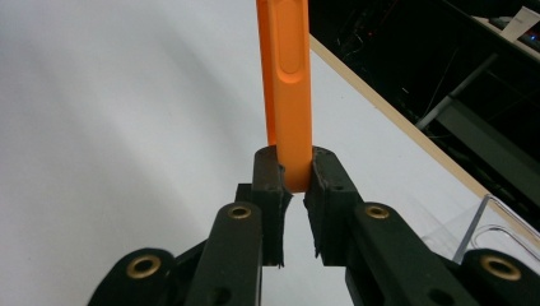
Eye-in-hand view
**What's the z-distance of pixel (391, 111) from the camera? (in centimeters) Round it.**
48

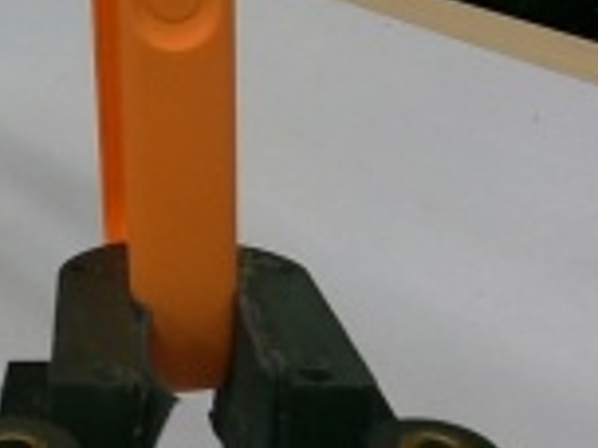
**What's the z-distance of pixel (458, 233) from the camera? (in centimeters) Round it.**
32

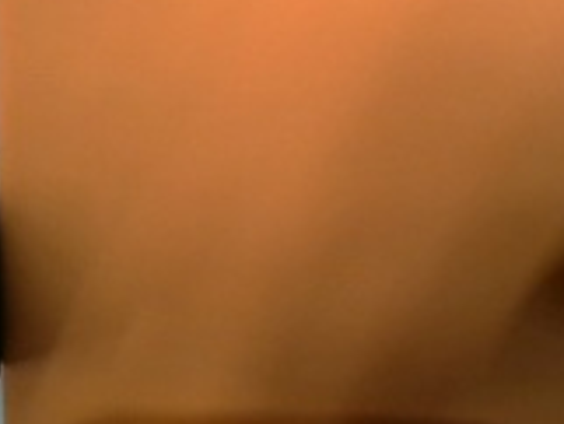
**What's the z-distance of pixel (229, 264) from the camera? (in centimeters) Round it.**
8

